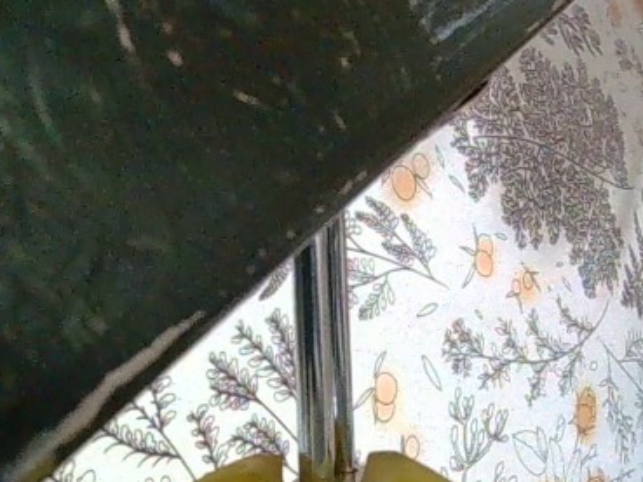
What's the distance to the surface at (396, 411) from the camera position? -> Roughly 189mm
From where the camera sits, does the surface at (427, 444) lie nearer than the surface at (513, 183)? -> Yes
What's the camera's distance to the surface at (333, 427)? -> Roughly 84mm
